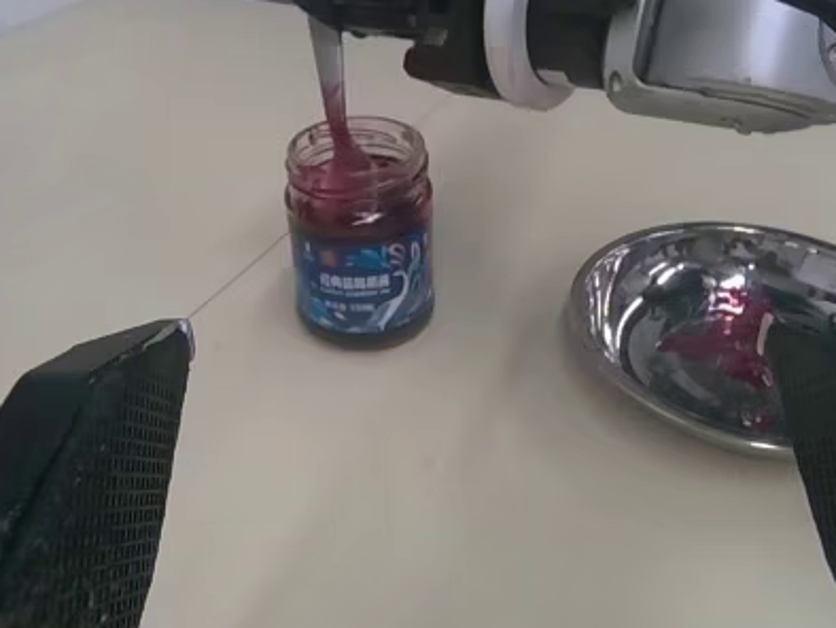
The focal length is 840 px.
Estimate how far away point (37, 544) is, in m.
0.061
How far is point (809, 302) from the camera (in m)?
0.337
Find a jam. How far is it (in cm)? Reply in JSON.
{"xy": [359, 194], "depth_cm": 29.9}
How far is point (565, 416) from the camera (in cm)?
30.3
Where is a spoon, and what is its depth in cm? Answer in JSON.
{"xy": [329, 98], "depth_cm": 33.2}
